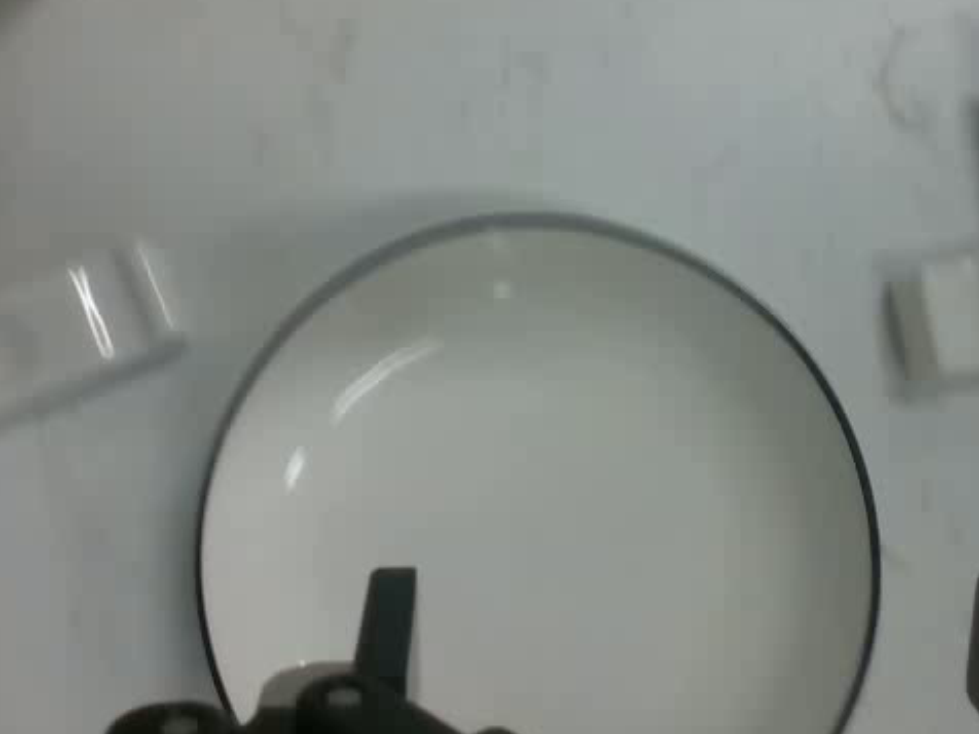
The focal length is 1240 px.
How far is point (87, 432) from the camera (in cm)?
37.9
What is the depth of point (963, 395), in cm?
39.9
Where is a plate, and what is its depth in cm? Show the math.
Position in the image: (544, 412)
Edges: (224, 426), (877, 570)
Apparent span = √((877 − 224)² + (570 − 426)²) = 669 px
True span ≈ 19.8 cm
Distance = focal length × true span / apparent span = 1240 × 19.8 / 669 = 36.7 cm
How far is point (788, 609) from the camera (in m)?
0.38
